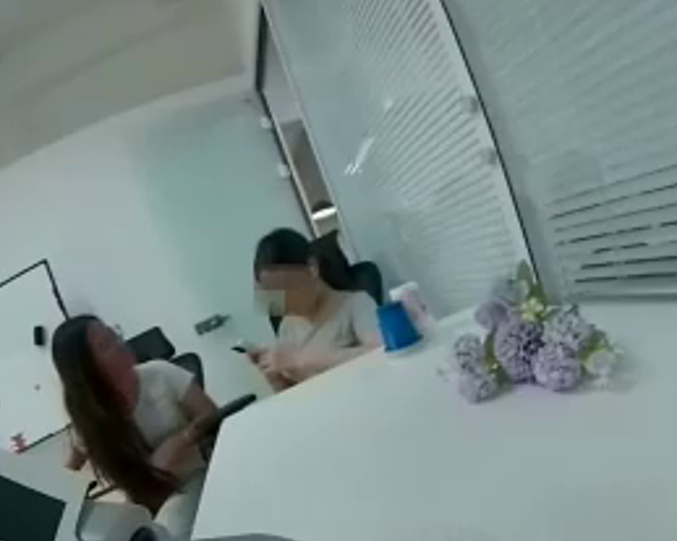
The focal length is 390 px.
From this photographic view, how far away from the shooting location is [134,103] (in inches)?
101.59

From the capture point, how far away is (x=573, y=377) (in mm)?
300

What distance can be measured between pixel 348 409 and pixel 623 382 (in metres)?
0.358

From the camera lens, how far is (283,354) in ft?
3.494

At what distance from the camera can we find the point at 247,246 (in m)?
2.550

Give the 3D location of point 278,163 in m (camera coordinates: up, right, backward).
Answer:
(0.685, -0.390, -2.612)

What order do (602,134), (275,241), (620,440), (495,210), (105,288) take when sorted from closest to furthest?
(620,440)
(602,134)
(495,210)
(275,241)
(105,288)

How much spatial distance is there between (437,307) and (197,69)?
8.015 feet

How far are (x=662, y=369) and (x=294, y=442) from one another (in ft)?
1.429

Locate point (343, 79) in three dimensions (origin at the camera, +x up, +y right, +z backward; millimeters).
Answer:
(579, 0, -1198)

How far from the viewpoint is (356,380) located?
25.38 inches

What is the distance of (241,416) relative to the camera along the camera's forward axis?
2.394 ft

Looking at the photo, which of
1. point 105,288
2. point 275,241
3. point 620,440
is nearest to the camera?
point 620,440

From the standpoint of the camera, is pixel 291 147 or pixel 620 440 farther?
pixel 291 147

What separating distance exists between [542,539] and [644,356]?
24.7cm

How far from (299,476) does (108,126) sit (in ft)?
9.406

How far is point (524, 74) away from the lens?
538 millimetres

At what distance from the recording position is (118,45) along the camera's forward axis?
2618mm

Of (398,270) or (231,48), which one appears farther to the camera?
(231,48)

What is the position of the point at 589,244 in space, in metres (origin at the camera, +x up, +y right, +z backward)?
(0.052, 0.366, -0.515)

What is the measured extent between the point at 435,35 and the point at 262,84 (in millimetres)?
2060

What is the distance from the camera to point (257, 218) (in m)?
2.572

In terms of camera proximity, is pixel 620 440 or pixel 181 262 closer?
pixel 620 440
